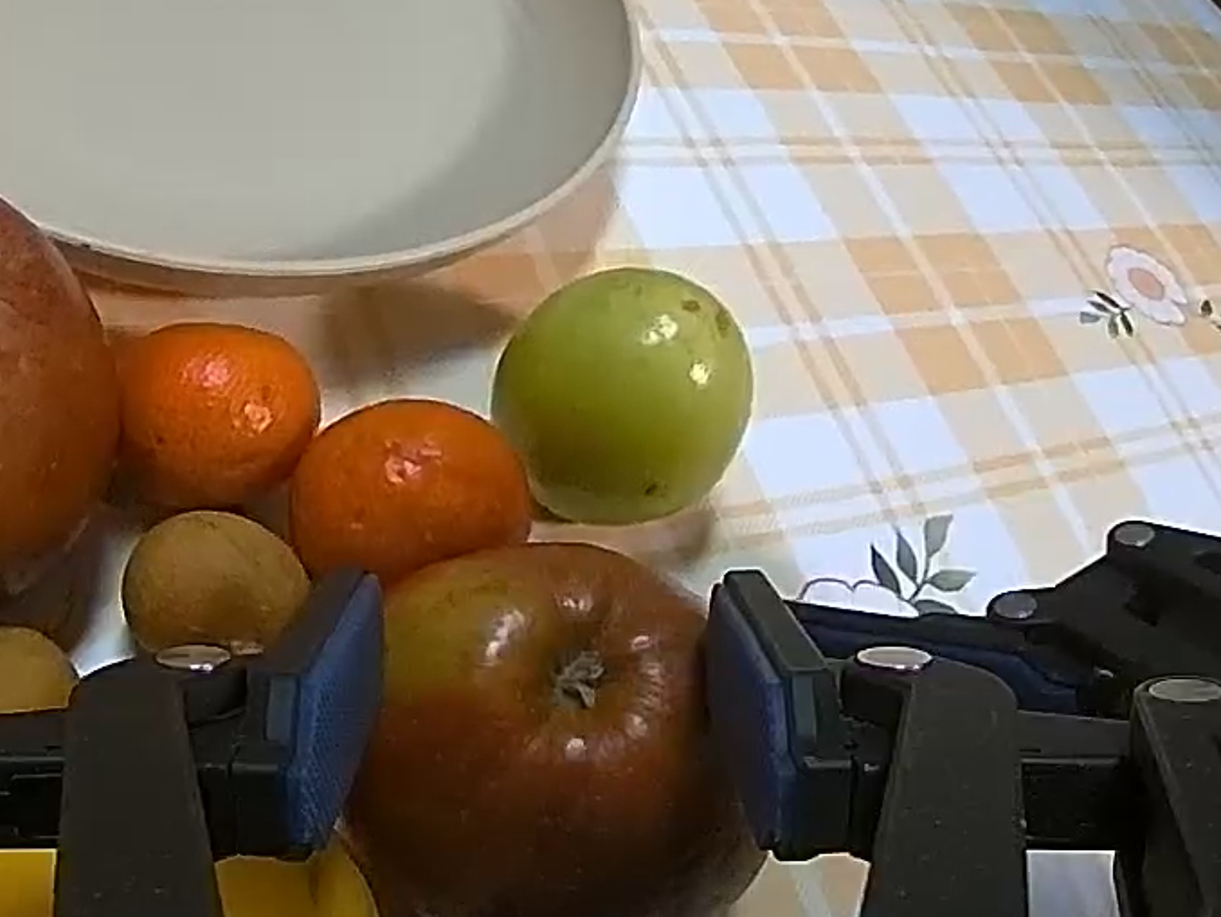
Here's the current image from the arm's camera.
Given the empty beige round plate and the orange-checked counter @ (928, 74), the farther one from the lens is the orange-checked counter.
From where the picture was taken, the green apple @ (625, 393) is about 227 millimetres away.
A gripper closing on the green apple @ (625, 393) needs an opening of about 47 millimetres.
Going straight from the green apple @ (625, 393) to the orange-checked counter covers 221 millimetres.
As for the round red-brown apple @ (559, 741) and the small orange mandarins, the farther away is the small orange mandarins.
